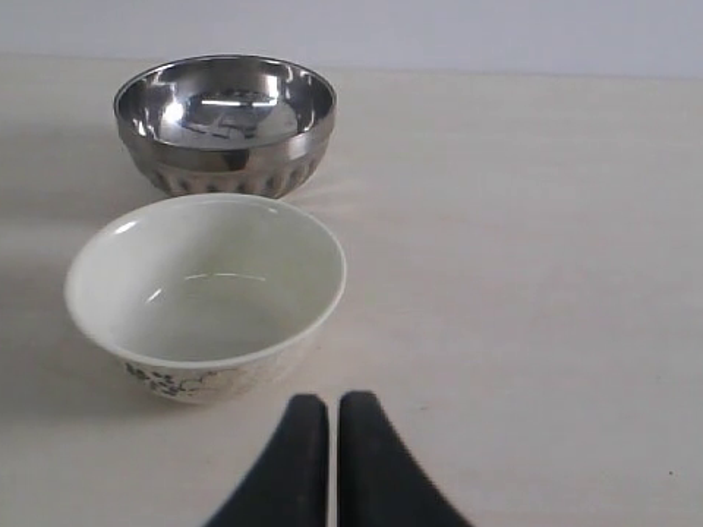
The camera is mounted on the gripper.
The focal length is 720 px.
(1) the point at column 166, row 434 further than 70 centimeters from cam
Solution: no
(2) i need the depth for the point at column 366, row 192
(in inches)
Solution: about 19.5 inches
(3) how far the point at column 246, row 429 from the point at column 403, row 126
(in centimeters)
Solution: about 31.9 centimeters
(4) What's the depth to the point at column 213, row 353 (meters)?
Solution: about 0.361 meters
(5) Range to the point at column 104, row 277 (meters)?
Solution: about 0.346 meters
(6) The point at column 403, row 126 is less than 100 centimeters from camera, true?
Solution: yes
